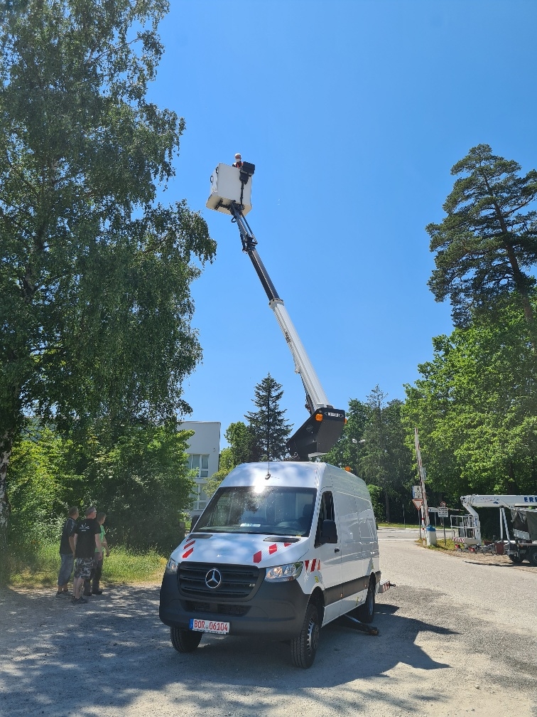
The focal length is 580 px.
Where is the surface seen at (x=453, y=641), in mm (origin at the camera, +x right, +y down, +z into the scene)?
(2673, 4089, 8375)

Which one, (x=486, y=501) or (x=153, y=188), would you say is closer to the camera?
(x=153, y=188)

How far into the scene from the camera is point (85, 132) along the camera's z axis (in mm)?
14141

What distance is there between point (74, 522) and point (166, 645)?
4872 mm

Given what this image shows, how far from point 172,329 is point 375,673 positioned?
955 cm

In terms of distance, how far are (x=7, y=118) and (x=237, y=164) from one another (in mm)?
6705

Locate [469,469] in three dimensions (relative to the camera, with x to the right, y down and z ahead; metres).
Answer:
(11.29, 6.19, 32.50)

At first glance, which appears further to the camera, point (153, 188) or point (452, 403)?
point (452, 403)

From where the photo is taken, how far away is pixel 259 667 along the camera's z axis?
21.9 ft

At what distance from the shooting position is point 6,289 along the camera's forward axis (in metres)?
12.5

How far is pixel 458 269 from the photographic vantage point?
3111cm

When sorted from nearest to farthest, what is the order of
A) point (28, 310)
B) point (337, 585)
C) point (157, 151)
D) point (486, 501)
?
1. point (337, 585)
2. point (28, 310)
3. point (157, 151)
4. point (486, 501)

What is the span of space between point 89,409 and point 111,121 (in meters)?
7.29

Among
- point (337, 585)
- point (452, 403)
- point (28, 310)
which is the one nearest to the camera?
point (337, 585)

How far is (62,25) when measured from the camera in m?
15.1

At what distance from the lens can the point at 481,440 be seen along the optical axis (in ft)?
103

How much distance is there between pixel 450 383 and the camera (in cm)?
3788

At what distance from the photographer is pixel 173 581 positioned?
6.92 m

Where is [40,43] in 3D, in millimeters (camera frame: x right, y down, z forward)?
(-5568, -7687, 14180)

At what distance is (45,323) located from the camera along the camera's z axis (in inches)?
490

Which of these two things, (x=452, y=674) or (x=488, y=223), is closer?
(x=452, y=674)

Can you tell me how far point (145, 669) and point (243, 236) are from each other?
1322 centimetres

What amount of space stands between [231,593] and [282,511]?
143 cm
